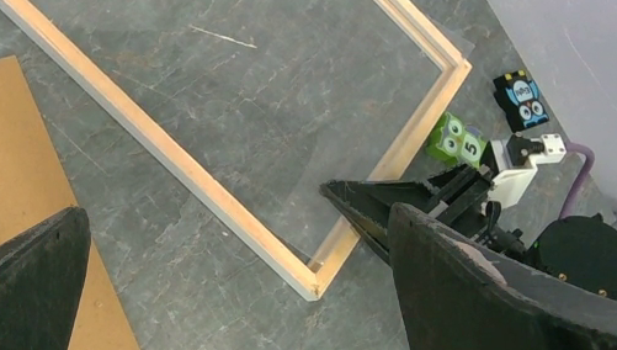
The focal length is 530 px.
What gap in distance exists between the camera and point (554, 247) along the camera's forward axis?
0.347 m

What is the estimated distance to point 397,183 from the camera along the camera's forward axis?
1.528 feet

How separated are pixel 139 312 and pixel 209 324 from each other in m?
0.058

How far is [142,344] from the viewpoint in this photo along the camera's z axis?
0.401 m

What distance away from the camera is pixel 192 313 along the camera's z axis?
42.6cm

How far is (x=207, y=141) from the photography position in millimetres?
467

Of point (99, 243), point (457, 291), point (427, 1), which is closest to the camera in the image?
point (457, 291)

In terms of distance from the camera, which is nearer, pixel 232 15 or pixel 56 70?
pixel 56 70

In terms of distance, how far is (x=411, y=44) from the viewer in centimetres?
61.5

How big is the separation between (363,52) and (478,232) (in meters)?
0.242

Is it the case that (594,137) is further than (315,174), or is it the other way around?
(594,137)

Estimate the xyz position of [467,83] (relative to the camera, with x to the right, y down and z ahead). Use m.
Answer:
(0.183, -0.108, 0.645)

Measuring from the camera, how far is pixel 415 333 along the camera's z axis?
13.1cm

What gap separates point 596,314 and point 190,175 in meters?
0.380

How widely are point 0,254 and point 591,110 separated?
0.747 meters

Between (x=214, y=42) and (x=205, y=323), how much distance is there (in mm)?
254

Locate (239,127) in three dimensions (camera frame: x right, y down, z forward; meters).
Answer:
(-0.064, -0.044, 0.485)

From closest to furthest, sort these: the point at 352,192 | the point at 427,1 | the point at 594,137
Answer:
the point at 352,192, the point at 427,1, the point at 594,137

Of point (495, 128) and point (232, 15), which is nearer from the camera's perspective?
point (232, 15)

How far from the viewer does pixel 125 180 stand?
1.387 ft

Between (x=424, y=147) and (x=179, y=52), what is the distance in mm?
279

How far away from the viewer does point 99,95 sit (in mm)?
416

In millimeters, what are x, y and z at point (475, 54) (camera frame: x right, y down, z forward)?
(200, -146, 666)
